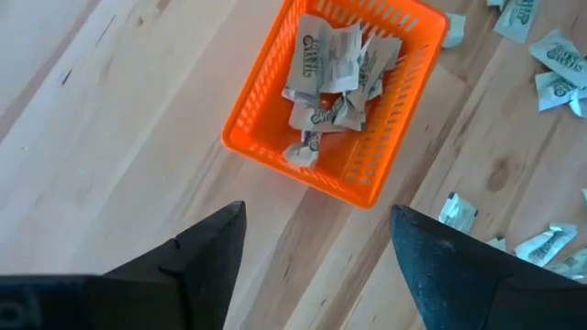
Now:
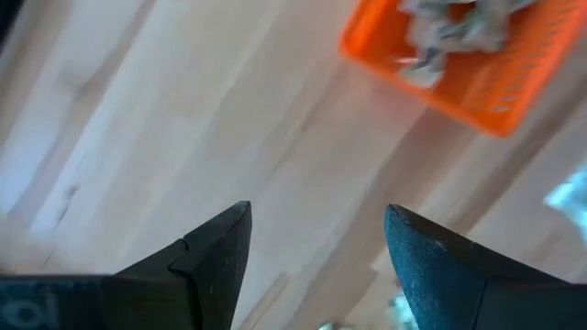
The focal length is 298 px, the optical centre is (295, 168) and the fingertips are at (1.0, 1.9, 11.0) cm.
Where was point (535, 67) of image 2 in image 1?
[386, 139]
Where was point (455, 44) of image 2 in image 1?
[327, 127]
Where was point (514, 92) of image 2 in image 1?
[374, 164]
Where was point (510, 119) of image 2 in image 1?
[373, 189]
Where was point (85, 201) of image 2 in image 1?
out of view
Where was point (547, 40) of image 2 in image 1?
[392, 118]
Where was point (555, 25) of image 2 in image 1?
[396, 106]
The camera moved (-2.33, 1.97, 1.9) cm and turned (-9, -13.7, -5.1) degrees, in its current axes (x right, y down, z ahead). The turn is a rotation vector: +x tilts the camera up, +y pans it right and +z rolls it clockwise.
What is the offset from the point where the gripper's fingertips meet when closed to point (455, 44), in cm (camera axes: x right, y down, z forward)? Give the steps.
Same point in image 1: (327, 127)
Lens distortion: small
Corrected for the turn = (327, 127) rotated by (9, 13.7, 5.1) degrees = (411, 80)
Disparity in x = 411 - 455 = -44 px
Pixels from centre = 411 - 295 = 116 px
Depth = (focal length · move right - pixels from centre · move ahead) / disparity = (298 · (-2.33) - 116 · 1.9) / (-44) = (-694.34 - 220.4) / (-44) = -914.74 / (-44) = 20.8 cm
Right of the camera = (x - centre x) · depth / focal length = (455 - 295) · 20.8 / 298 = 11.2 cm
Down from the camera = (y - centre y) · depth / focal length = (44 - 168) · 20.8 / 298 = -8.7 cm
From the fingertips = (right, down, depth) - fingertips = (11.2, -8.7, 20.8) - (1.0, 1.9, 11.0) = (10.2, -10.6, 9.8) cm
Would the fingertips close on that exact spot? no
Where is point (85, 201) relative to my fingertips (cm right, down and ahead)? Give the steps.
Same point in image 1: out of view, so can't triangulate
Depth by eye ≈ 26.2 cm
Right of the camera ≈ -18.7 cm
Down from the camera ≈ 2.9 cm
From the fingertips = (right, down, depth) - fingertips = (-18.7, 2.9, 26.2) - (1.0, 1.9, 11.0) = (-19.7, 1.0, 15.2) cm
Would the fingertips close on that exact spot? no
